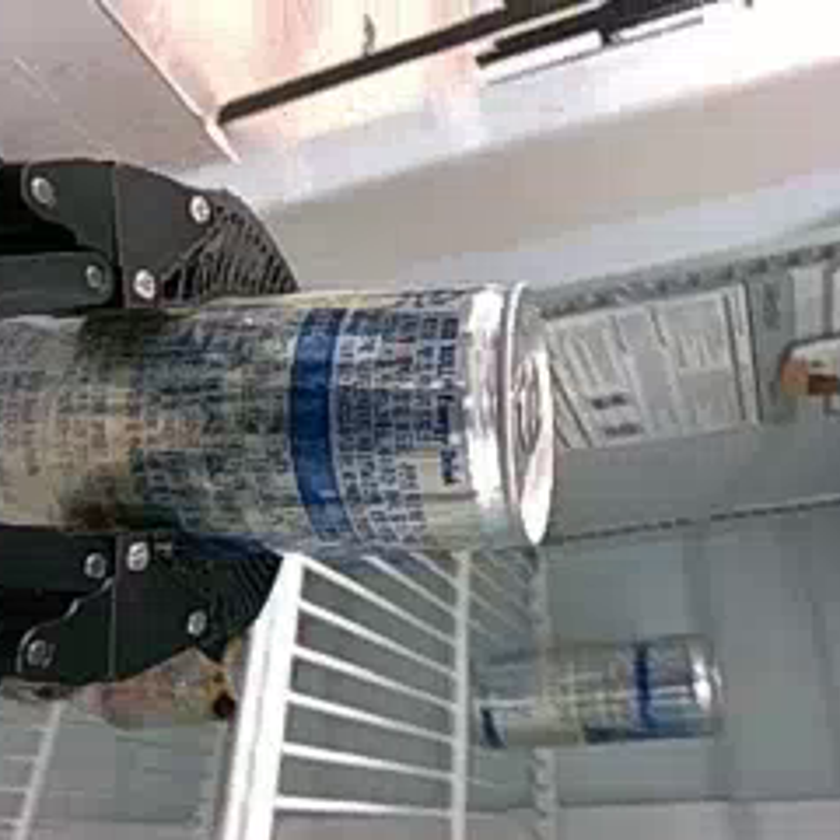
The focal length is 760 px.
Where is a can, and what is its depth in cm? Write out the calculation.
Pixel: (292, 421)
Endpoints: (225, 302), (225, 533)
Apparent size = 533 − 302 = 231 px
Actual size ≈ 4.5 cm
Distance from the camera = focal length × actual size / apparent size = 760 × 4.5 / 231 = 14.8 cm
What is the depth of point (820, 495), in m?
0.54
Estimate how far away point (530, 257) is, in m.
0.32
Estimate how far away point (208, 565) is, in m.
0.15
